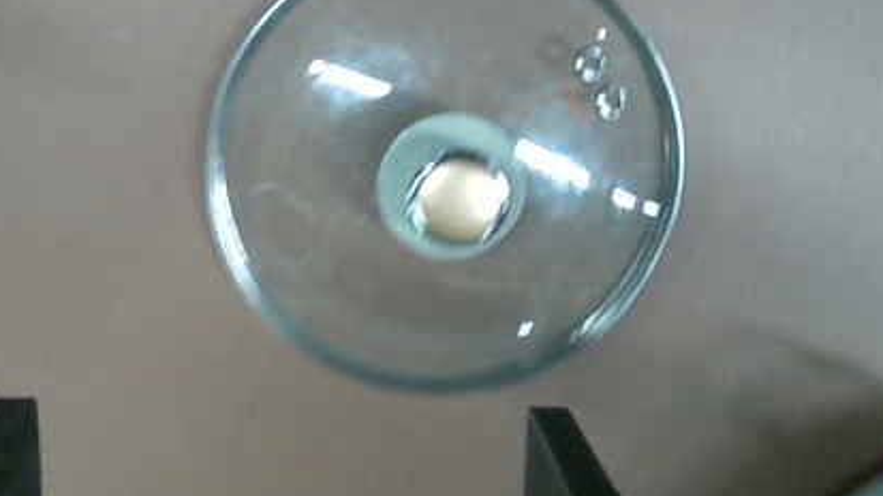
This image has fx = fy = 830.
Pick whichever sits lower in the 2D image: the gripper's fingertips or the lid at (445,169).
The gripper's fingertips
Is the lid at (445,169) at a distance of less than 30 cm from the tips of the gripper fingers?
Yes
